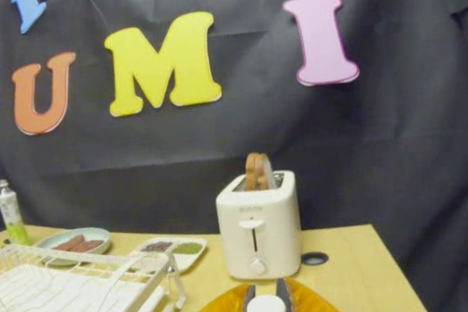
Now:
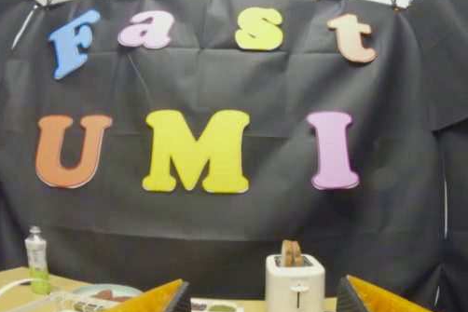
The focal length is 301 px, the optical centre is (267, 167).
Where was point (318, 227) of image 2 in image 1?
[314, 135]
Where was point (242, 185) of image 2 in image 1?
[214, 92]
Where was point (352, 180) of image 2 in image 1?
[350, 71]
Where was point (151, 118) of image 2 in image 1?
[109, 41]
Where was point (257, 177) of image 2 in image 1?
[230, 80]
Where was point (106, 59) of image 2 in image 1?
[64, 0]
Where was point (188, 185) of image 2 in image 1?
[156, 102]
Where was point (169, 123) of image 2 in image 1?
[127, 41]
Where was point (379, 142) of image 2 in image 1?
[383, 28]
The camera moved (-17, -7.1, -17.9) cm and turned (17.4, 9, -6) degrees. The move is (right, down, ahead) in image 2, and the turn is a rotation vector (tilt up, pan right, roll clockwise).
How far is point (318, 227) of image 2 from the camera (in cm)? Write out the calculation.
Match in image 1: (314, 135)
Lens distortion: too large to triangulate
Depth by eye ≈ 94.1 cm
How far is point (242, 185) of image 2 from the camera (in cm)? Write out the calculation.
Match in image 1: (214, 92)
Lens distortion: too large to triangulate
Depth by eye ≈ 93.8 cm
